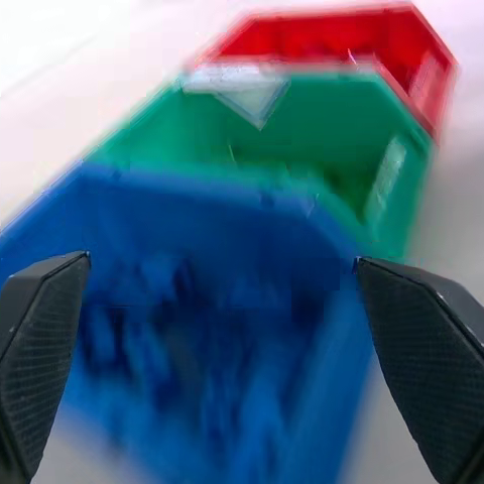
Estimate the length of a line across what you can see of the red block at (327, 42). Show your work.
Physical size ≈ 17.7 cm
Edge pixels: (245, 17), (452, 80)
Size in pixels = √((452 − 245)² + (80 − 17)²) = 216 px
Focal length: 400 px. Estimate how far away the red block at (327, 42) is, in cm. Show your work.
Distance = focal length × physical size ÷ size in pixels = 400 × 17.7 ÷ 216 = 32.8 cm
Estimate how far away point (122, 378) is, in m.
0.189
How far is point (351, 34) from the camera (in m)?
0.334
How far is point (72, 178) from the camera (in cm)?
20.9
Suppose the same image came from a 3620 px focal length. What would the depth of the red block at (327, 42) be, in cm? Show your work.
Distance = focal length × physical size ÷ size in pixels = 3620 × 17.7 ÷ 216 = 296.6 cm
